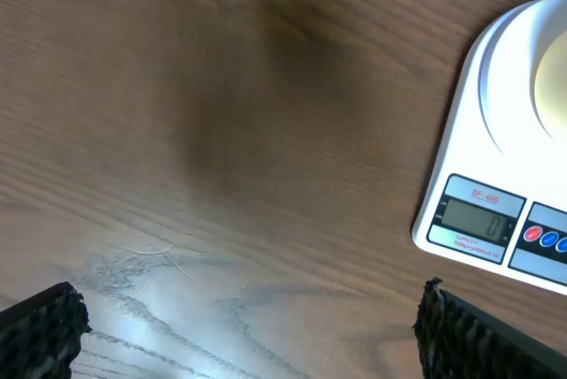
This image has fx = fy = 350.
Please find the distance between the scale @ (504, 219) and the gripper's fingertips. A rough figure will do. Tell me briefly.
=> I estimate 257 mm.
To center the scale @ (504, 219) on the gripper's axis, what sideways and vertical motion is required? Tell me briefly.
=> Move the gripper 193 mm right and 67 mm down.
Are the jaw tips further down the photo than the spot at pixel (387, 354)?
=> No.
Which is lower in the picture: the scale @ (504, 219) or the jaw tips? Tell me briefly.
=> The jaw tips are lower in the picture.
